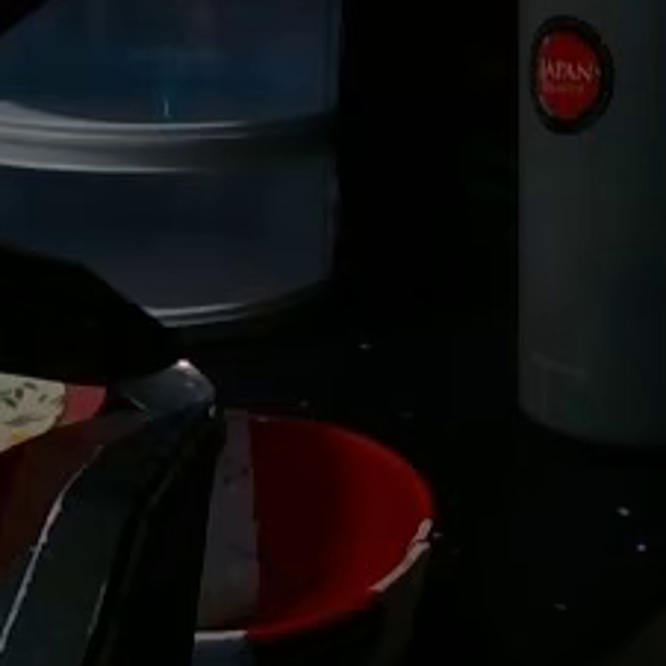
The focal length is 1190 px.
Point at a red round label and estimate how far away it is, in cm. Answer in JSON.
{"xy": [567, 57], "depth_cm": 47.9}
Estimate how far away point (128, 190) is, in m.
0.60
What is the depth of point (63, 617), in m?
0.08
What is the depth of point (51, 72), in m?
0.60
